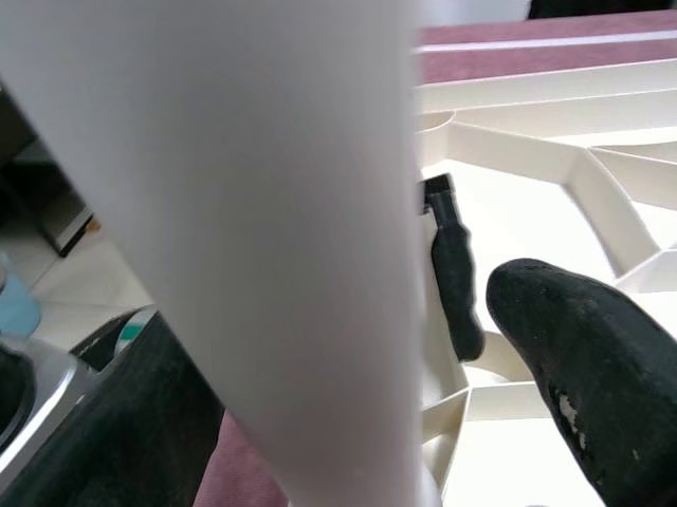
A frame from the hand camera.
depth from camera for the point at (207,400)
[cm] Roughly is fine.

It's roughly 7 centimetres from the lens.

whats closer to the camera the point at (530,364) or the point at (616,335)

I'd say the point at (616,335).

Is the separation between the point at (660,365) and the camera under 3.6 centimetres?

no

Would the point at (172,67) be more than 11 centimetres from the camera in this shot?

no

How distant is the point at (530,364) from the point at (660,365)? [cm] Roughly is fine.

Roughly 3 centimetres in a straight line.

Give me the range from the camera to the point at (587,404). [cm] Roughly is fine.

It's roughly 7 centimetres from the lens.

